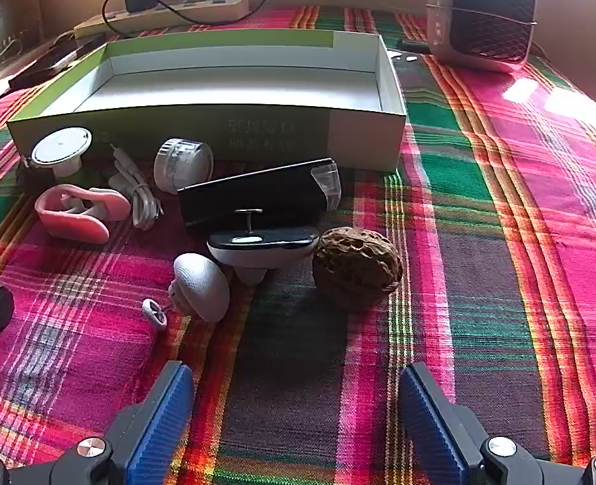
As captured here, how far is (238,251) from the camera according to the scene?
0.423 feet

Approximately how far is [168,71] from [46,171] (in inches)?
7.12

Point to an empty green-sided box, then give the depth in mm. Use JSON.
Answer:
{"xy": [207, 132], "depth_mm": 192}

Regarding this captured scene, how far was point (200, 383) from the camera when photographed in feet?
0.391

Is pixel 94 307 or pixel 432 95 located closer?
pixel 94 307

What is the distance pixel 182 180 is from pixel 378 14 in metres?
0.483

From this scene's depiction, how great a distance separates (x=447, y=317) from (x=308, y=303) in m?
0.054

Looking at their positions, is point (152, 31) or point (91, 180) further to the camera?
point (152, 31)

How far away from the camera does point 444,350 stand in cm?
12.8

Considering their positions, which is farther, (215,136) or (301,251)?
(215,136)

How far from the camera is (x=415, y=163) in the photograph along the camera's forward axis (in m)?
0.208

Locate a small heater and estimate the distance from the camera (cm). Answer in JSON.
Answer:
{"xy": [485, 12], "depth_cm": 29.1}

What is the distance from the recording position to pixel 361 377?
122 mm

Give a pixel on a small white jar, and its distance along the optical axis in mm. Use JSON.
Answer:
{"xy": [182, 164], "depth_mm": 168}

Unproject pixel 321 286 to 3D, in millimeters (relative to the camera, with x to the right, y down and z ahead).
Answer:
(8, 15, 135)

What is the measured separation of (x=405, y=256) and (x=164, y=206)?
115mm

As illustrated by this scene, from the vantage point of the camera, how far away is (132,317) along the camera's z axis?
13.7 centimetres

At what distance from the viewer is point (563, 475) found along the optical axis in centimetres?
6.0

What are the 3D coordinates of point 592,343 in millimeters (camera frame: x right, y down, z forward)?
(126, 40, 127)

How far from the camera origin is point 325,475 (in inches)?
3.90

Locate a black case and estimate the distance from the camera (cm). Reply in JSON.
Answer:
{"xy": [258, 199], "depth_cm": 16.0}
